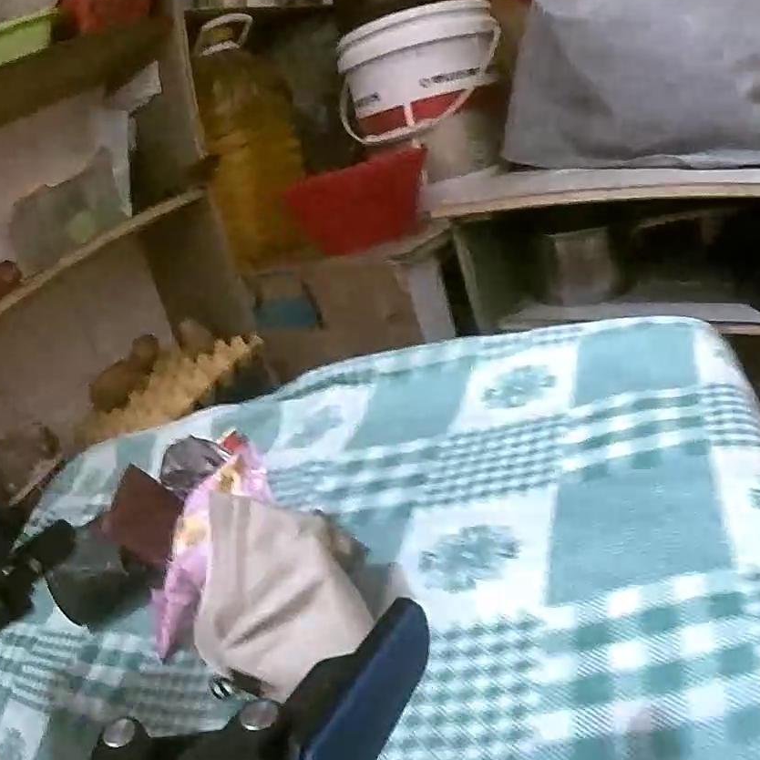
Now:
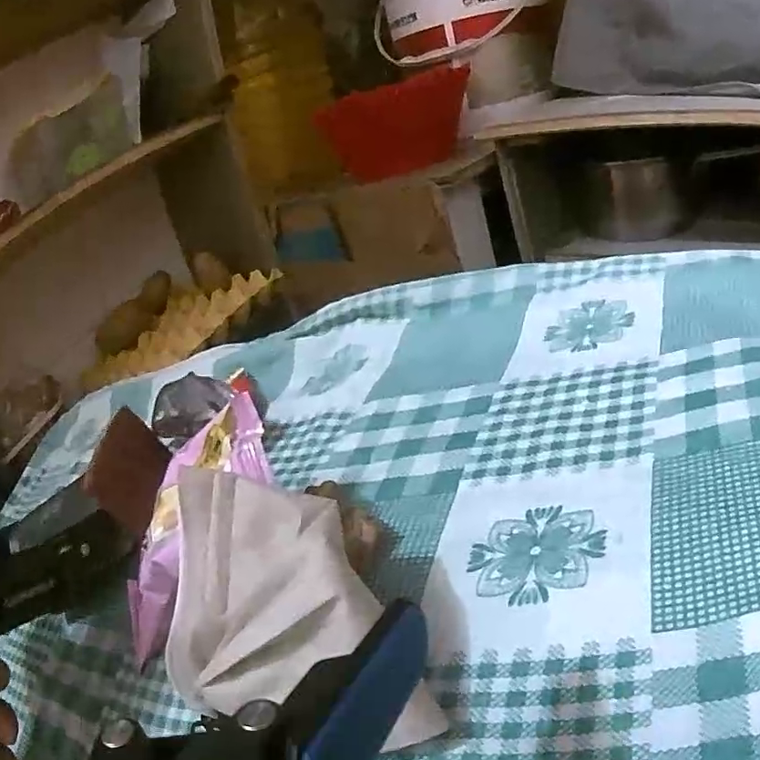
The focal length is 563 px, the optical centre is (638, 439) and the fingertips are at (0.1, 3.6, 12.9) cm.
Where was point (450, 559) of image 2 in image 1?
[406, 564]
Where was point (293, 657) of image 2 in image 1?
[291, 623]
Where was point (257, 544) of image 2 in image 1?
[264, 548]
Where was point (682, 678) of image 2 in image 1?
[564, 635]
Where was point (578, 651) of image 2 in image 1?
[493, 621]
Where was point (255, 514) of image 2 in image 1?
[263, 526]
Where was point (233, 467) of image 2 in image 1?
[246, 494]
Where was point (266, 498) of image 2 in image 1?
[271, 514]
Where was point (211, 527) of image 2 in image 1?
[232, 536]
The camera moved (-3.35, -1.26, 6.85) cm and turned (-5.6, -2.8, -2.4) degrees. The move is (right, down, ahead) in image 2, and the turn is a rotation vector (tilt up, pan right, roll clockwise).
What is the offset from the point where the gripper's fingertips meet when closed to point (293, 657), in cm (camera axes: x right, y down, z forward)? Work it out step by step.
Same point in image 1: (291, 623)
Lens distortion: noticeable, but triangulation still works here
Corrected for the turn = (291, 623) rotated by (5.6, 2.8, 2.4) degrees = (330, 546)
Disparity in y = 546 - 657 = -111 px
Pixels from centre = 546 - 439 = 107 px
Depth = (focal length * move down - pixels from centre * move ahead) / disparity = (563 * (-1.26) - 107 * 6.85) / (-111) = (-709.38 - 732.95) / (-111) = -1442.33 / (-111) = 13.0 cm
Right of the camera: about -9.9 cm
Down from the camera: about 6.3 cm
Offset = (right, down, depth) - fingertips = (-9.9, 6.3, 13.0) - (0.1, 3.6, 12.9) = (-10.0, 2.7, 0.1) cm
Is that point where the fingertips would close? no
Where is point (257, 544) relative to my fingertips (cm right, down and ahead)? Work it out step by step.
Same point in image 1: (264, 548)
Lens distortion: noticeable, but triangulation still works here
Corrected for the turn = (264, 548) rotated by (5.6, 2.8, 2.4) degrees = (304, 475)
Disparity in y = 475 - 544 = -69 px
Pixels from centre = 475 - 439 = 36 px
Depth = (focal length * move down - pixels from centre * move ahead) / disparity = (563 * (-1.26) - 36 * 6.85) / (-69) = (-709.38 - 246.6) / (-69) = -955.98 / (-69) = 13.9 cm
Right of the camera: about -11.5 cm
Down from the camera: about 3.2 cm
Offset = (right, down, depth) - fingertips = (-11.5, 3.2, 13.9) - (0.1, 3.6, 12.9) = (-11.6, -0.4, 1.0) cm
Is that point where the fingertips would close? no
